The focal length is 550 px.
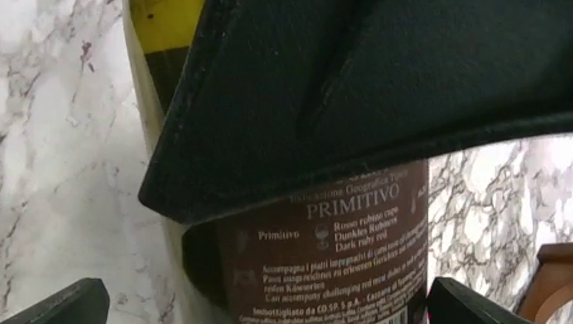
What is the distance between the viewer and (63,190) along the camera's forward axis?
0.24m

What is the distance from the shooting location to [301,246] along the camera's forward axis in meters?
0.12

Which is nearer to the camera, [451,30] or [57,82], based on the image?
[451,30]

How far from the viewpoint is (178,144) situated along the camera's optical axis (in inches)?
4.12

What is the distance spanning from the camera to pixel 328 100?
0.10 meters

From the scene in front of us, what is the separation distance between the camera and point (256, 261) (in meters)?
0.12

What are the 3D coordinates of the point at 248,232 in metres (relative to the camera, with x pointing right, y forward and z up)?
(-0.008, 0.118, -0.015)

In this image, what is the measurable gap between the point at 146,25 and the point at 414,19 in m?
0.07

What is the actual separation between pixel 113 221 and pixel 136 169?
0.091 feet

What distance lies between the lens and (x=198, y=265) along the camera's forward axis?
12.8 cm

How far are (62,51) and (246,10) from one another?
19.2 centimetres

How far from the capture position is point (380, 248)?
4.82 inches

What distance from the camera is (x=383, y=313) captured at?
12.7 cm

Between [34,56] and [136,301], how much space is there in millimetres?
121

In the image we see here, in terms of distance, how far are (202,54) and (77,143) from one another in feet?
0.57

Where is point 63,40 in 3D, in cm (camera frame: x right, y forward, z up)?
(-10.3, 25.9, 5.5)

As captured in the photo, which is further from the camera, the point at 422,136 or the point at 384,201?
the point at 384,201

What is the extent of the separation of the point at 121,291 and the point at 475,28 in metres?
0.21

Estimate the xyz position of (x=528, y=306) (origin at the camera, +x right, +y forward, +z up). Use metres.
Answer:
(0.187, 0.410, -0.112)

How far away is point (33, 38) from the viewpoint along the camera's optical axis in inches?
9.90

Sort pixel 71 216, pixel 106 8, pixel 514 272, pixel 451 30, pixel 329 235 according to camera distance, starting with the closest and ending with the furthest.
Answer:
pixel 451 30
pixel 329 235
pixel 71 216
pixel 106 8
pixel 514 272

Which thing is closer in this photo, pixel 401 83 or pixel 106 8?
pixel 401 83

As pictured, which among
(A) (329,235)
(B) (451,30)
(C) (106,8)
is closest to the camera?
(B) (451,30)
